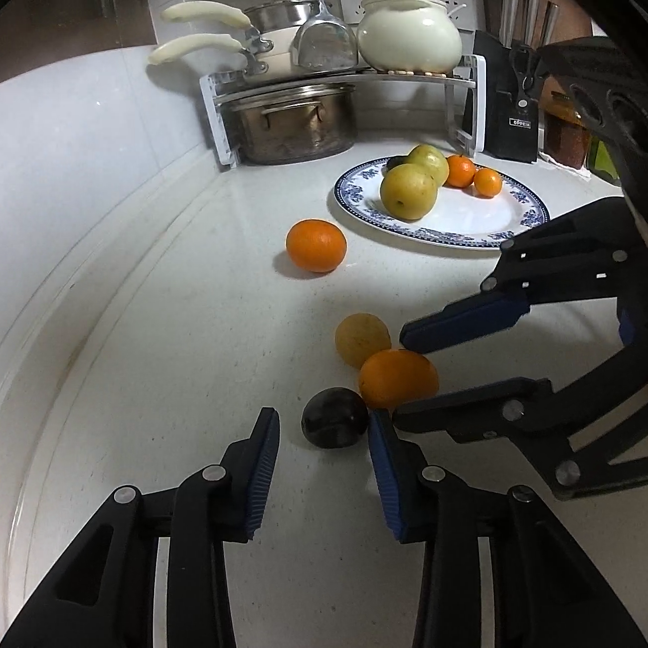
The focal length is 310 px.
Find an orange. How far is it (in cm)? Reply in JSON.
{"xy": [314, 243], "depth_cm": 18.6}
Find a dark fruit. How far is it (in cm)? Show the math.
Pixel: (336, 414)
Edges: (334, 387), (334, 448)
Span in pixels = 448 - 387 = 61 px
True span ≈ 2.5 cm
Distance = focal length * true span / span in pixels = 310 * 2.5 / 61 = 12.7 cm
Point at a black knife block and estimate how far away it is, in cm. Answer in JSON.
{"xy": [510, 127], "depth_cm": 32.1}
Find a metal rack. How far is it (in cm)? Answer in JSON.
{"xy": [217, 93], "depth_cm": 31.6}
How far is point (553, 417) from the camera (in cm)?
6.6
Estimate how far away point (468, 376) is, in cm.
14.3
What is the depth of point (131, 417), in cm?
15.0
